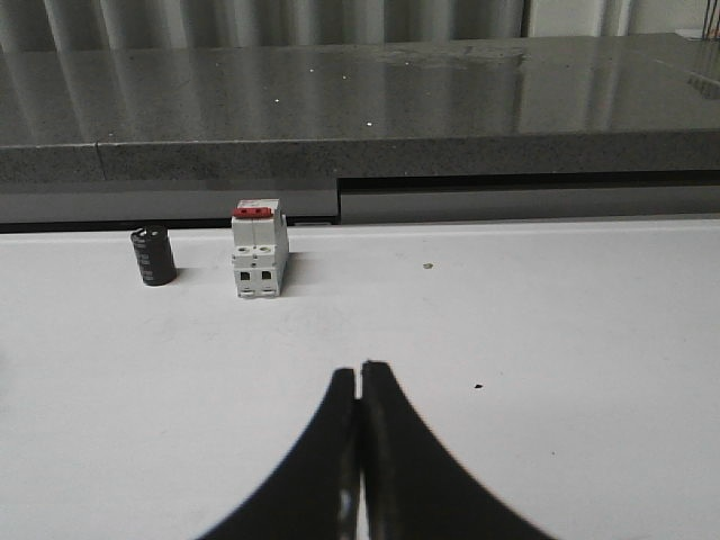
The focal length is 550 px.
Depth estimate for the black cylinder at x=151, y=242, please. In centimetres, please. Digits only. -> 47.4
